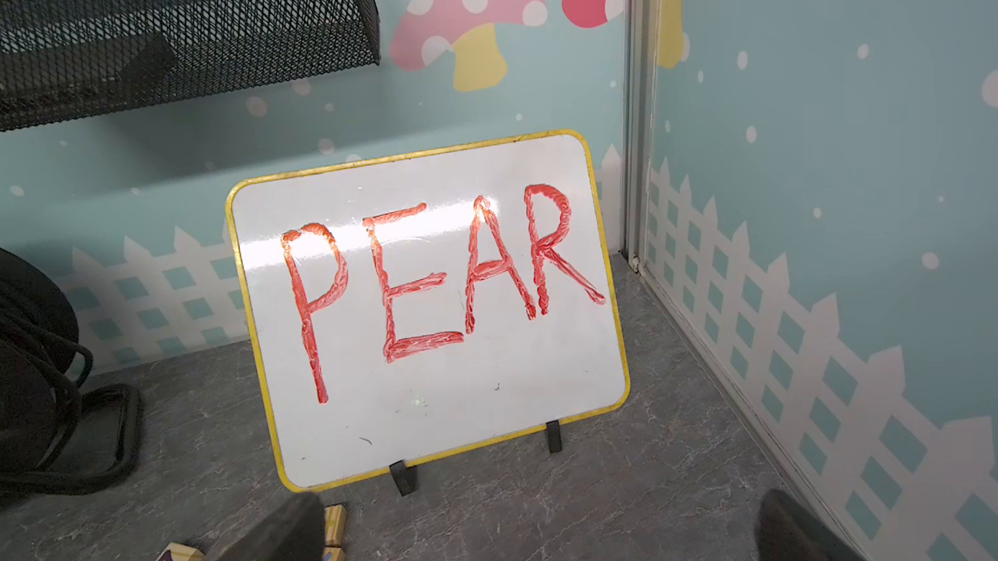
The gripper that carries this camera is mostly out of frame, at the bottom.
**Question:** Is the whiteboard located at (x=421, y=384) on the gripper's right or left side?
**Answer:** left

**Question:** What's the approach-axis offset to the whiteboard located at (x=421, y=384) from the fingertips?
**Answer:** 28.4 cm

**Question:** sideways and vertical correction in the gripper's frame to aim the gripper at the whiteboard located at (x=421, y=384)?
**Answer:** 12.1 cm left, 19.8 cm down

